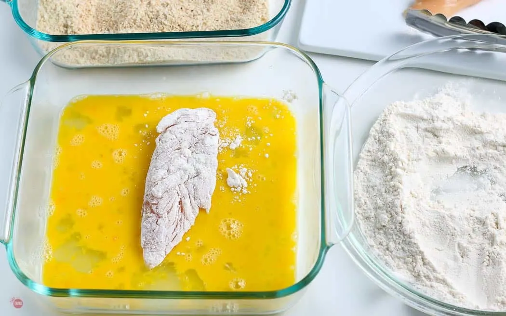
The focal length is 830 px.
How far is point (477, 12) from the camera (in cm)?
70.4
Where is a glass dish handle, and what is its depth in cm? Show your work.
Location: (337, 166)
Opposite edges: (327, 85), (340, 241)
Apparent size = √((340 − 327)² + (241 − 85)²) = 157 px
Real size ≈ 11.0 cm
Distance from the camera = focal length × real size / apparent size = 830 × 11.0 / 157 = 58.2 cm
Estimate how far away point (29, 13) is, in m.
0.663
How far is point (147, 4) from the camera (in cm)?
66.6
